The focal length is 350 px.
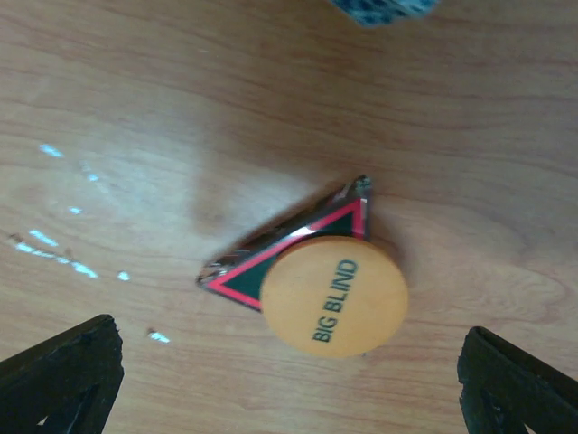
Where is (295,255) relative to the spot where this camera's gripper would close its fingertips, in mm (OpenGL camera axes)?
(1, 20, -14)

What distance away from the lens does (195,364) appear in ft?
0.502

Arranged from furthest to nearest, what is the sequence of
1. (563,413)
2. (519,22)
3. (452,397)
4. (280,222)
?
1. (452,397)
2. (280,222)
3. (519,22)
4. (563,413)

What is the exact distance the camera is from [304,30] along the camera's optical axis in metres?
0.095

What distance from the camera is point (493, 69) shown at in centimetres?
9.6

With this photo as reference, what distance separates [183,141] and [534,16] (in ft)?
0.336

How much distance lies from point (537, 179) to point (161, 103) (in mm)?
118

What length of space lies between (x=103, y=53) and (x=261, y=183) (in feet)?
0.195

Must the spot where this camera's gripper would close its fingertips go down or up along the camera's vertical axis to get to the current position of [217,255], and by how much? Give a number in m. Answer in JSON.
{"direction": "up", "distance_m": 0.018}

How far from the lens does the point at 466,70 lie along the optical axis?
0.318ft

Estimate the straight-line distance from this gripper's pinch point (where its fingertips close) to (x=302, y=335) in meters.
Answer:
0.029

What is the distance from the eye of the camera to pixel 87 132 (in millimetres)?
112

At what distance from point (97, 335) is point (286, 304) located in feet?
0.186

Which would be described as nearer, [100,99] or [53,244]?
[100,99]

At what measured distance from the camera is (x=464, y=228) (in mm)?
117

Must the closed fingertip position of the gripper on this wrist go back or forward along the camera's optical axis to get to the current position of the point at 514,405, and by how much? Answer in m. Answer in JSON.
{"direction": "back", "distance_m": 0.021}

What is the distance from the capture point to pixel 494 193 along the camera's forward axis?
11.1 cm

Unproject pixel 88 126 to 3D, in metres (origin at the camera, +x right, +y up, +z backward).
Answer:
(-0.063, 0.028, -0.111)

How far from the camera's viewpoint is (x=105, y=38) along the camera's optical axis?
99mm

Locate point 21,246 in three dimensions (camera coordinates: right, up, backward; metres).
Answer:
(-0.101, -0.012, -0.133)

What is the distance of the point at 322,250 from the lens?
108 millimetres

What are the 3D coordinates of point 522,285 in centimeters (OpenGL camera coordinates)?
(8.3, -2.5, -12.5)

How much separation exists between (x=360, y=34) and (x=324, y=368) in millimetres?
126

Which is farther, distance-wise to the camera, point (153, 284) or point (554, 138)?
point (153, 284)

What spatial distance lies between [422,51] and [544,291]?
0.095 metres

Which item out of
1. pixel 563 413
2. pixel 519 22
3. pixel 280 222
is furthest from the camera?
pixel 280 222

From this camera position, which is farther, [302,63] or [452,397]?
[452,397]
